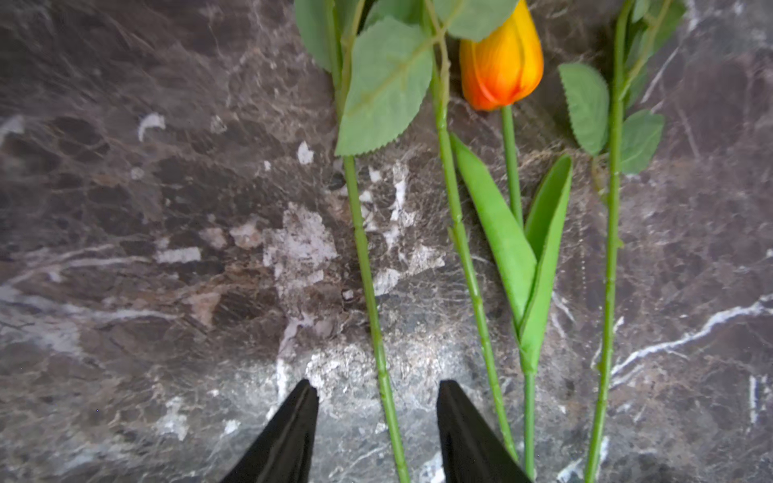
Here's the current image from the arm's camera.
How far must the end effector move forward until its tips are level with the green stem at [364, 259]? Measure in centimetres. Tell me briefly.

The approach-axis offset between the TCP and the green stem at [364, 259] is 4.5 cm.

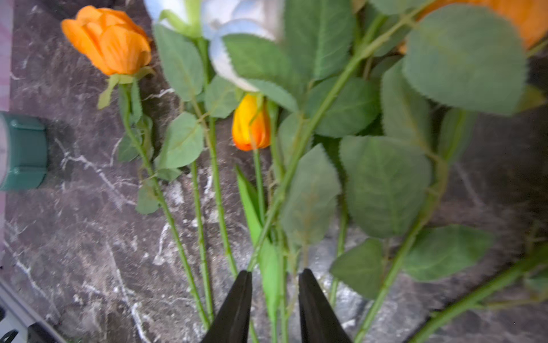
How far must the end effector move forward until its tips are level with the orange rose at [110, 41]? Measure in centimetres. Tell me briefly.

The approach-axis offset between the TCP and the orange rose at [110, 41] is 16.3 cm.

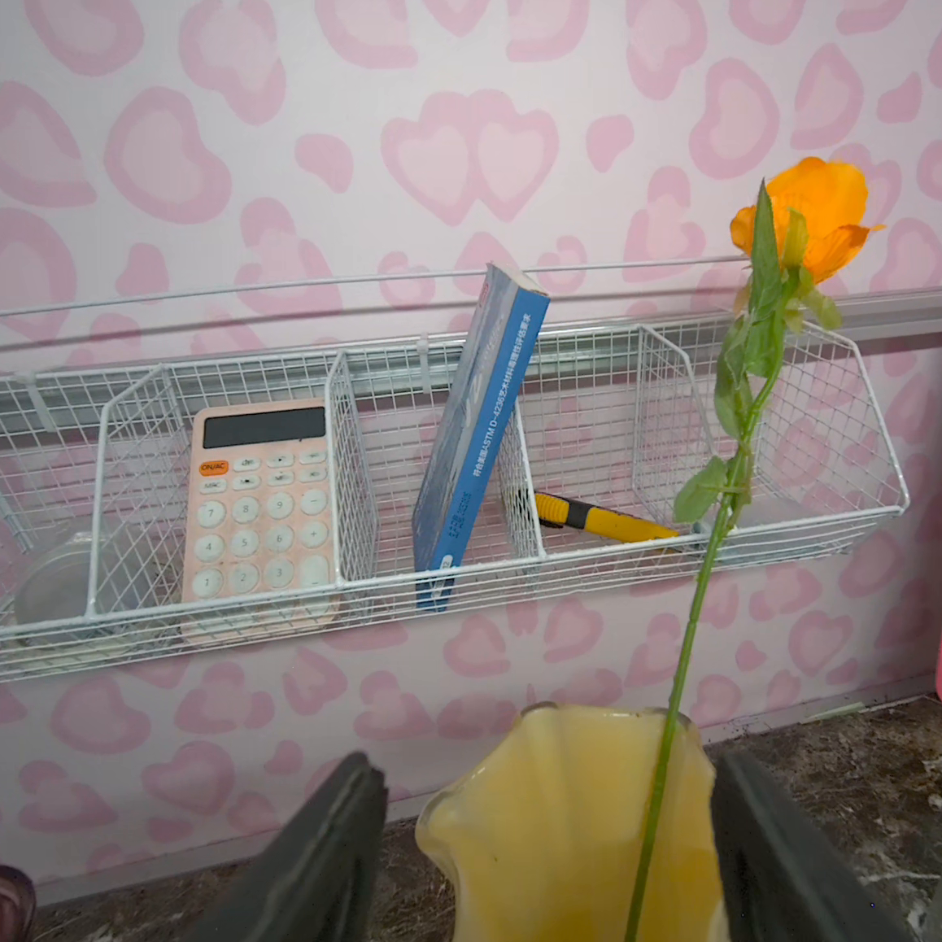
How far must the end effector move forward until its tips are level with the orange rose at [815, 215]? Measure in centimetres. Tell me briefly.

The approach-axis offset between the TCP and the orange rose at [815, 215] is 23.9 cm.

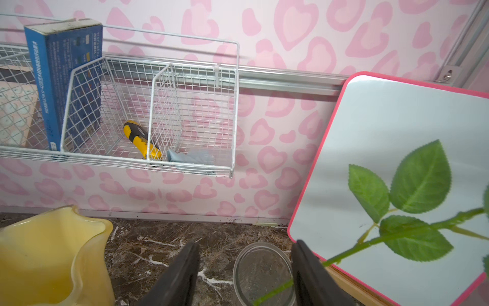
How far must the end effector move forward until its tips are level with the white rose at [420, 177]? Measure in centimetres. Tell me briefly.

The approach-axis offset between the TCP and the white rose at [420, 177] is 5.6 cm.

